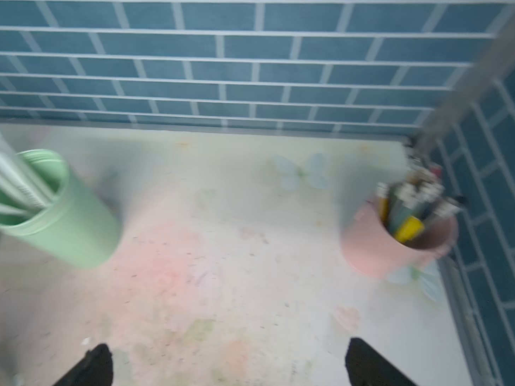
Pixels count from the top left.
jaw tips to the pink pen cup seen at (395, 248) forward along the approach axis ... 19 centimetres
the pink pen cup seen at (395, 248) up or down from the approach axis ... down
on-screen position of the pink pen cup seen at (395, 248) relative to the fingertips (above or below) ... above
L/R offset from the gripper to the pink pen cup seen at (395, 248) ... right 21 centimetres
